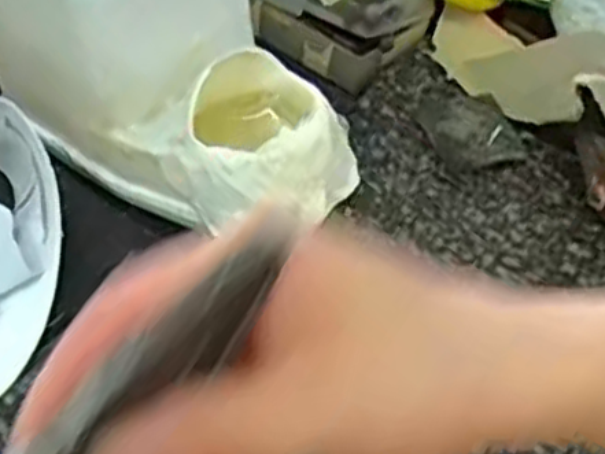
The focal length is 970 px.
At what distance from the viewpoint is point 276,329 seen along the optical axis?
0.234 meters

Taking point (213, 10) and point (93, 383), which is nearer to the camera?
point (93, 383)

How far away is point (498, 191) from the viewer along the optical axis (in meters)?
0.516

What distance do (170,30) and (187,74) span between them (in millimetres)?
28

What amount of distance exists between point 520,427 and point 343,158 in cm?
25.2

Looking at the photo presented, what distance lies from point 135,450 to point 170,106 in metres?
0.287

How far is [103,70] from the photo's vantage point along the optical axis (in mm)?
461

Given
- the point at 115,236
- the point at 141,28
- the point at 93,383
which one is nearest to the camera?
the point at 93,383

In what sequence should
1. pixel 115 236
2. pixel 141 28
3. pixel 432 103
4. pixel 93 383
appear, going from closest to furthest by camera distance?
1. pixel 93 383
2. pixel 141 28
3. pixel 115 236
4. pixel 432 103

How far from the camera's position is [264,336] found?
0.232 metres

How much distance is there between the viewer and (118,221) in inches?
20.07

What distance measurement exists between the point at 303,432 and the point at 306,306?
3.1 centimetres

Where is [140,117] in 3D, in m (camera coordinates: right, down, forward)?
(-0.082, -0.055, 0.486)

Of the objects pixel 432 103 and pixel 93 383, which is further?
pixel 432 103

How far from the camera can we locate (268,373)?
0.233 m

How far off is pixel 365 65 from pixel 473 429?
14.49 inches

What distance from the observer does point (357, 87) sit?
0.600 metres

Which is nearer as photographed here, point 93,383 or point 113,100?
point 93,383

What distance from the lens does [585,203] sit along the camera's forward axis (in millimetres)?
510

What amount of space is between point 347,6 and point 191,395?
38.3 cm

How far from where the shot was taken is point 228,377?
9.08 inches

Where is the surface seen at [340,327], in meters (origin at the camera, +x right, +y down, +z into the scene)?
(0.010, 0.025, 0.240)

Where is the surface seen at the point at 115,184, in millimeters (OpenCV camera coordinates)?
(-96, -22, 496)
